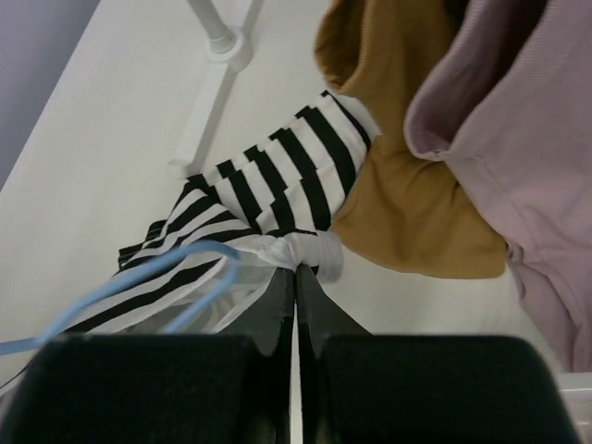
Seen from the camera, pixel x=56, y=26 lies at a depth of 593 mm.
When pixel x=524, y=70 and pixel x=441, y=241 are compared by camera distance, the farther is pixel x=441, y=241.
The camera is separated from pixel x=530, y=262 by 303 mm.
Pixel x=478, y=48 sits 162 mm from the camera.
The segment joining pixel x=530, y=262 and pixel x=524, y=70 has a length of 200 mm.
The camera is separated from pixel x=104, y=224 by 464 mm.
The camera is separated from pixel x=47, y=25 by 581 mm.
